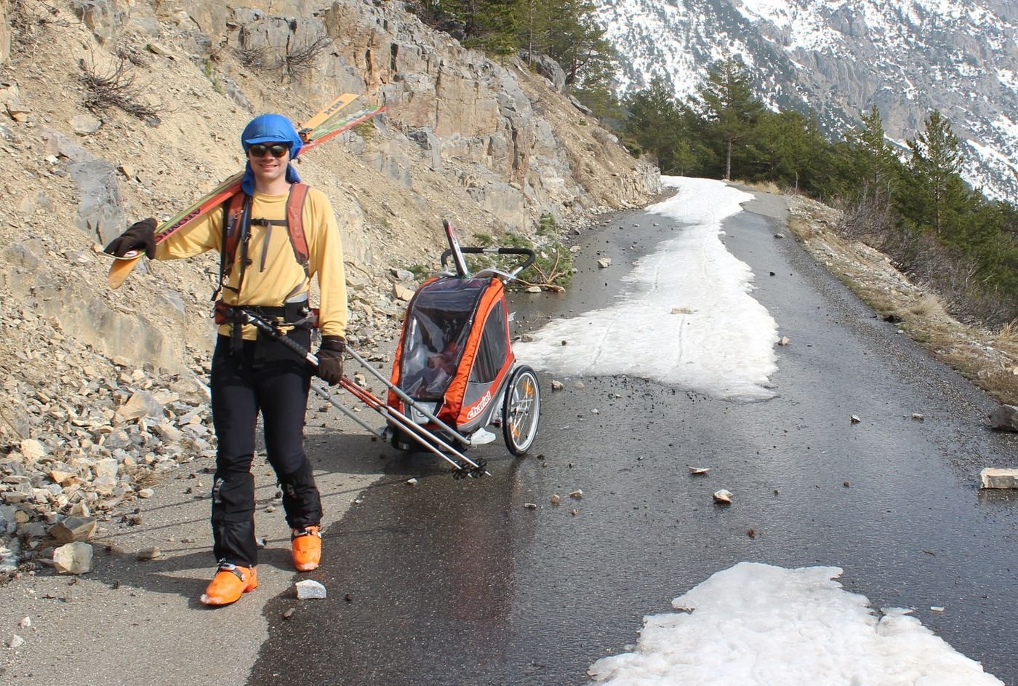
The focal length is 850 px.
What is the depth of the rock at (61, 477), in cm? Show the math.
Edge pixels: (48, 474), (77, 481)
Real size ≈ 19.9 cm
Apparent size = √((77 − 48)² + (481 − 474)²) = 30 px
Distance from the camera = focal length × real size ÷ apparent size = 850 × 19.9 ÷ 30 = 563.8 cm
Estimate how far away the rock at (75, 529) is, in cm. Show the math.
Edge pixels: (48, 530), (96, 526)
Real size ≈ 27.9 cm
Apparent size = √((96 − 48)² + (530 − 526)²) = 48 px
Distance from the camera = focal length × real size ÷ apparent size = 850 × 27.9 ÷ 48 = 494.1 cm
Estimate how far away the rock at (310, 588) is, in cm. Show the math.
Edge pixels: (294, 590), (326, 588)
Real size ≈ 16.3 cm
Apparent size = √((326 − 294)² + (590 − 588)²) = 32 px
Distance from the camera = focal length × real size ÷ apparent size = 850 × 16.3 ÷ 32 = 433.0 cm
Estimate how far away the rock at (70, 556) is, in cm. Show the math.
Edge pixels: (52, 558), (92, 558)
Real size ≈ 21.5 cm
Apparent size = 92 − 52 = 40 px
Distance from the camera = focal length × real size ÷ apparent size = 850 × 21.5 ÷ 40 = 456.9 cm
